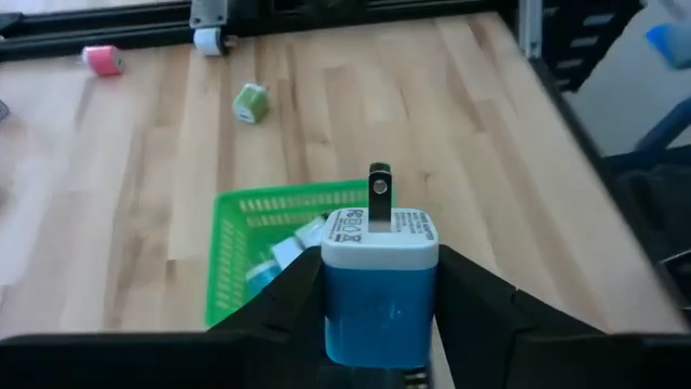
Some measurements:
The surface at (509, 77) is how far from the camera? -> The depth is 17.8 in.
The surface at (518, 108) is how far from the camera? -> The depth is 16.7 in.
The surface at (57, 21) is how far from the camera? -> The depth is 19.3 in.
